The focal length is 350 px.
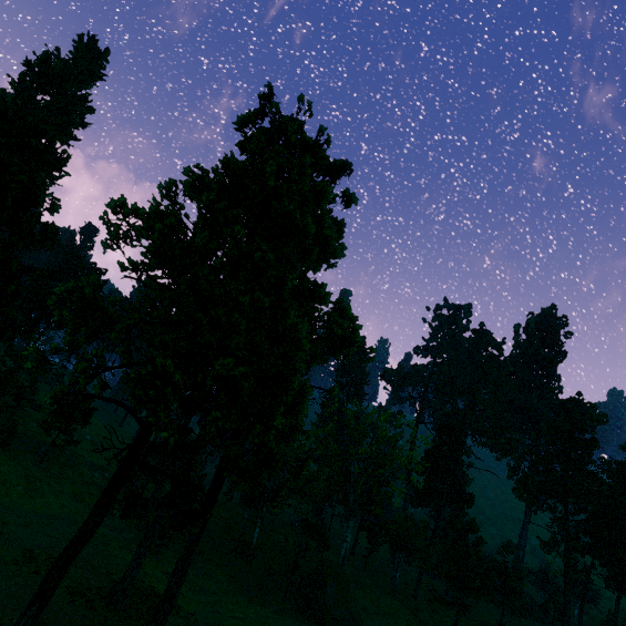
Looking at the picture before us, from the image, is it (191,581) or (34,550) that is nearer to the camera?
(34,550)

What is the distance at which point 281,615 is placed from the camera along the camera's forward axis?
35.9m

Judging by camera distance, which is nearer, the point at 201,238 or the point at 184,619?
the point at 201,238

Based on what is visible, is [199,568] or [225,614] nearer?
[225,614]

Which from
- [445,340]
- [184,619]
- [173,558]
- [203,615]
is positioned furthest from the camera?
[445,340]

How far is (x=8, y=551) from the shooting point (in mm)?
24502

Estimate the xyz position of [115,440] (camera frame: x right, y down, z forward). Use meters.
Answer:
(-36.65, 23.45, 63.96)

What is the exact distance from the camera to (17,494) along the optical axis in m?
31.4

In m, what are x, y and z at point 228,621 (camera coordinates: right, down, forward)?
(-7.48, 27.05, 30.83)

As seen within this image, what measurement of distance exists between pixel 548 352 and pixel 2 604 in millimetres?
94054

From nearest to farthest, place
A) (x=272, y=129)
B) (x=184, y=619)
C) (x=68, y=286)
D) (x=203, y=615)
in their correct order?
(x=68, y=286) → (x=272, y=129) → (x=184, y=619) → (x=203, y=615)

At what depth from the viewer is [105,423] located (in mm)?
70624

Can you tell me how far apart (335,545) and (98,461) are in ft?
134

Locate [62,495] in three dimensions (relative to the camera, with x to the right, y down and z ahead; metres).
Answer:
(-26.26, 19.04, 35.84)

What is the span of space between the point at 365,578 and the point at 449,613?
41.9 ft

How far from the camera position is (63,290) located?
35.6 ft

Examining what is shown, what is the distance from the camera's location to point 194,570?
1488 inches

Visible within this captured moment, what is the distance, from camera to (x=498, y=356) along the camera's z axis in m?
74.0

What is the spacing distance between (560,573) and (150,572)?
74340 mm

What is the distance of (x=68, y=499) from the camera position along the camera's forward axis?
36.1 metres

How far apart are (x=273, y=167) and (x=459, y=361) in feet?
252

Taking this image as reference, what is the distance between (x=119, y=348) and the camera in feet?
35.8

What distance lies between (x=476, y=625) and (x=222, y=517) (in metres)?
38.3
